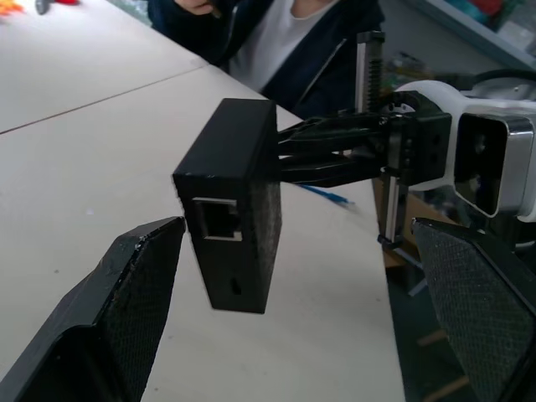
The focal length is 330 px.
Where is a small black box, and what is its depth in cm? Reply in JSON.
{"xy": [226, 177], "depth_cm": 8.9}
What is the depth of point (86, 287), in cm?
6.4
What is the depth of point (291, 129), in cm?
16.6
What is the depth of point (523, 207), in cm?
13.3
